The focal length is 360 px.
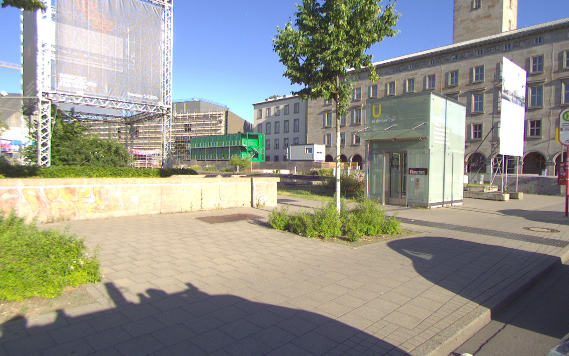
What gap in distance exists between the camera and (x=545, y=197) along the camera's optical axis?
2066 cm

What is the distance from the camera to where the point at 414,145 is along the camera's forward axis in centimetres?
1388

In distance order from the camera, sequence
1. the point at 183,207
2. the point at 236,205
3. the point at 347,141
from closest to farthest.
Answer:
the point at 183,207 < the point at 236,205 < the point at 347,141

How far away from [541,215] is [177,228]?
11.5 meters

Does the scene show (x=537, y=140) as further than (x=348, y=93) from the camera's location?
Yes

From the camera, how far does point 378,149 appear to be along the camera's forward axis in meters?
15.0

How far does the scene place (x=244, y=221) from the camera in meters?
8.58

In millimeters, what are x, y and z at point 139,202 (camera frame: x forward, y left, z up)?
(8987, 3669, -600)

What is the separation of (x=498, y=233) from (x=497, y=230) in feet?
1.23

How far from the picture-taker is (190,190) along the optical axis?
995 cm

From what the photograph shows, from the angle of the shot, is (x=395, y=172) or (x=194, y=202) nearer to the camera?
(x=194, y=202)

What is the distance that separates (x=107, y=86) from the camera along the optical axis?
1446 cm

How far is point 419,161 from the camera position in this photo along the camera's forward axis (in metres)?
13.7

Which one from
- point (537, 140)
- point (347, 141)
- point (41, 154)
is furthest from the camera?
point (347, 141)

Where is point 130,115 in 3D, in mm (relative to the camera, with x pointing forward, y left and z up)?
(19336, 8418, 3307)

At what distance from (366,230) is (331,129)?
67500mm

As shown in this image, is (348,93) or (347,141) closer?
(348,93)

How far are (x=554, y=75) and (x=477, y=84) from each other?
29.9ft

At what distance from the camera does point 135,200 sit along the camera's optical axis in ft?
29.2

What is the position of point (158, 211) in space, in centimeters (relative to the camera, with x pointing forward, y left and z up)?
(933, 331, -85)

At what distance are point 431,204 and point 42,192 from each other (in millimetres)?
12205

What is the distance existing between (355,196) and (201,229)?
1066cm

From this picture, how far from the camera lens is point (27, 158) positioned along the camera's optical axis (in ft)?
49.7
